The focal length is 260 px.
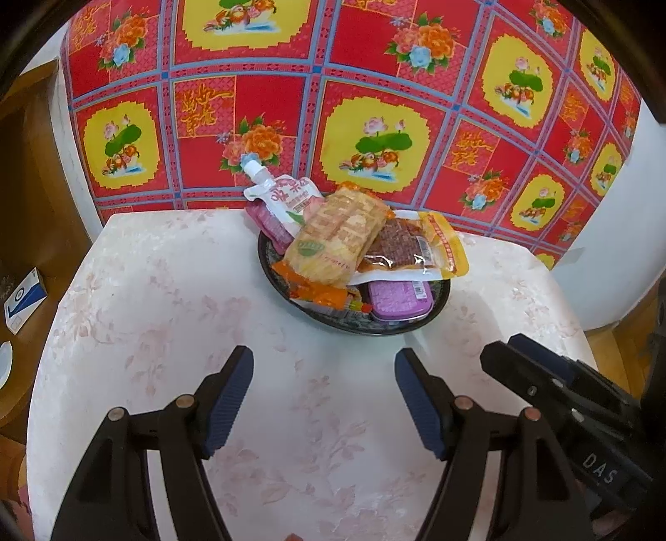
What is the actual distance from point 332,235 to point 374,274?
0.042m

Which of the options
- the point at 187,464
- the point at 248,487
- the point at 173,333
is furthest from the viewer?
the point at 173,333

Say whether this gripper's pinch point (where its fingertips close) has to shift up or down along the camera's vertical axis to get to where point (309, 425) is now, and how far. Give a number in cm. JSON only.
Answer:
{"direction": "down", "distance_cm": 5.2}

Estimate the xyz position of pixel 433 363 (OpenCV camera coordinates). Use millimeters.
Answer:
(86, 62, 179)

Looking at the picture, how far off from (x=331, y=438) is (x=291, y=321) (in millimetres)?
88

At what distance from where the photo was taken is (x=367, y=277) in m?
0.171

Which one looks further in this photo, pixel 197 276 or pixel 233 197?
pixel 233 197

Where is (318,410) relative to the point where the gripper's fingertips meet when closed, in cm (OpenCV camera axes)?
(-0.2, 4.5, 1.5)

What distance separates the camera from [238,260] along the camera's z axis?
21.3 centimetres

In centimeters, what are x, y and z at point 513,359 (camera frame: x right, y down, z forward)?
(9.7, 3.8, 9.8)

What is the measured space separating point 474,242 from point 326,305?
26.4cm

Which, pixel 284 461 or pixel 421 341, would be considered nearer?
pixel 284 461

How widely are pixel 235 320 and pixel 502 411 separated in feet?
0.752

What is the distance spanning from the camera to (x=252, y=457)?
0.120 m

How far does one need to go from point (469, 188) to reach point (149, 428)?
0.370m

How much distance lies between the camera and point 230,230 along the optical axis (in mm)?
236

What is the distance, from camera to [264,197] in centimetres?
19.2

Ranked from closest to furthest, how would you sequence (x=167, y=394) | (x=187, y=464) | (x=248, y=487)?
1. (x=187, y=464)
2. (x=248, y=487)
3. (x=167, y=394)

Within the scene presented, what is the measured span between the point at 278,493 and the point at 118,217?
322mm

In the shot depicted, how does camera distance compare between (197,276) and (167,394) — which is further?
(197,276)

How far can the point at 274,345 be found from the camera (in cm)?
17.0

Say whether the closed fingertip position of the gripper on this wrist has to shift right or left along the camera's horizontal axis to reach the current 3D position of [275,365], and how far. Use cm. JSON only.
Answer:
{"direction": "left", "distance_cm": 3.1}

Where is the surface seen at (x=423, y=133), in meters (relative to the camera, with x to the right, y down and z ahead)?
(0.107, -0.160, 0.222)

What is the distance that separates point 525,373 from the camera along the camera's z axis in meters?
0.089

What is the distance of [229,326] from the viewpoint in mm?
172

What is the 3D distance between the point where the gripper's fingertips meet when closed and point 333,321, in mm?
40

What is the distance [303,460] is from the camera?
124 mm
